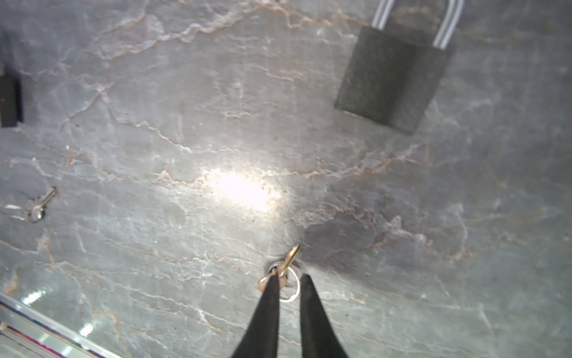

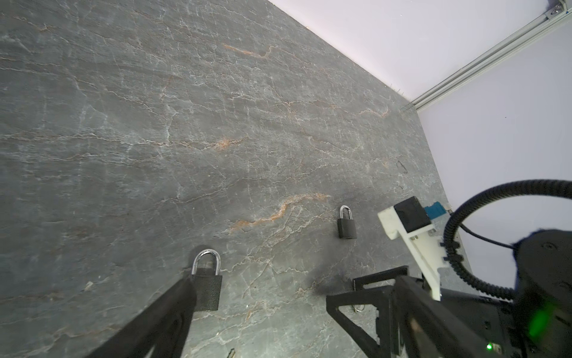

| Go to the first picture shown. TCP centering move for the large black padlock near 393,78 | right by 0.04 metres, up by 0.08 metres |
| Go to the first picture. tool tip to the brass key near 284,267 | 0.02 metres |
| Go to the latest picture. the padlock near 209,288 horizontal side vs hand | left |
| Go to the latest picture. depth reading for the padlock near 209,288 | 0.19 metres |
